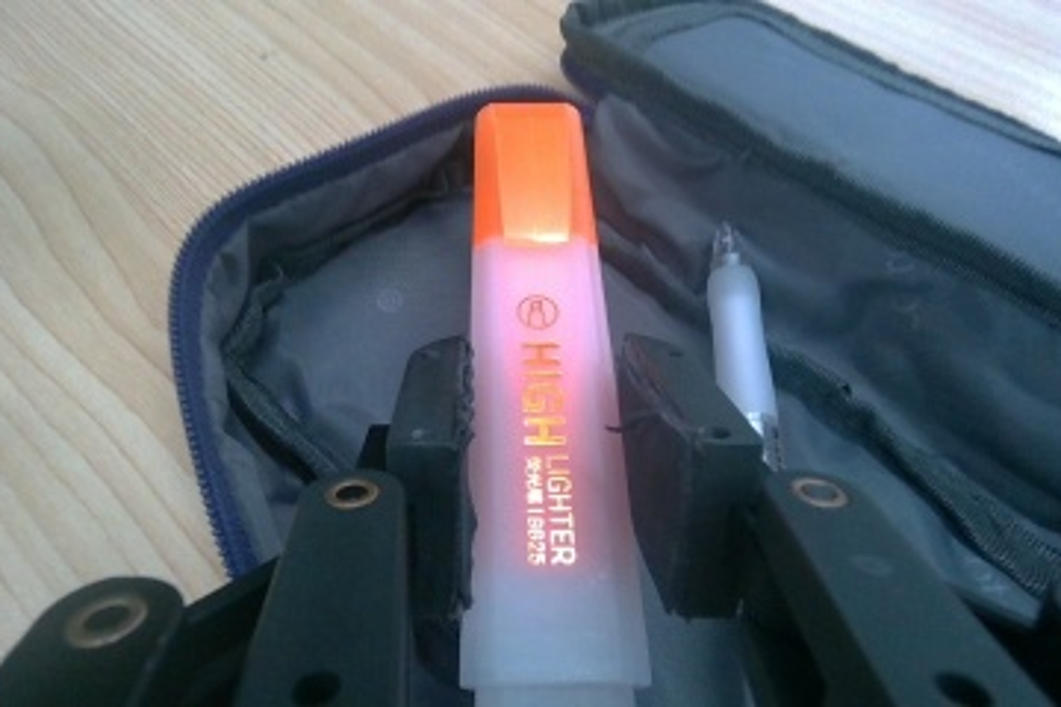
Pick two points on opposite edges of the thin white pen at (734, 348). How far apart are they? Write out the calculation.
Actual size ≈ 1.1 cm
Edges: (714, 351), (763, 344)
Size in pixels = sqrt((763 - 714)^2 + (351 - 344)^2) = 49 px
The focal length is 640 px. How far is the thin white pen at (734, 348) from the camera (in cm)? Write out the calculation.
Depth = focal length * actual size / size in pixels = 640 * 1.1 / 49 = 14.4 cm
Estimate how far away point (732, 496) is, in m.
0.07
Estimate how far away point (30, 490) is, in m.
0.15
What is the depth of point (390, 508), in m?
0.07
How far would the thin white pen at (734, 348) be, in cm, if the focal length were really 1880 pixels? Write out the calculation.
Depth = focal length * actual size / size in pixels = 1880 * 1.1 / 49 = 42.2 cm
